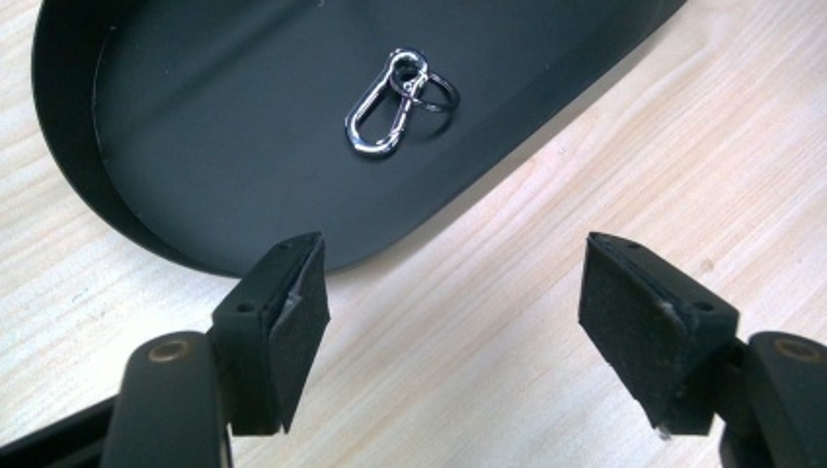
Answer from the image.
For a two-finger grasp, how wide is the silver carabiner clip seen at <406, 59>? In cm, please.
Around 1.9 centimeters

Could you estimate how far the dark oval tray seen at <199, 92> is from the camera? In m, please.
Around 0.173 meters

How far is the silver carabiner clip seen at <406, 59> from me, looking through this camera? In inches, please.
Around 7.3 inches

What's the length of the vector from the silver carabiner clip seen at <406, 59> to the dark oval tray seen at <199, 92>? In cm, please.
Around 8.8 centimeters

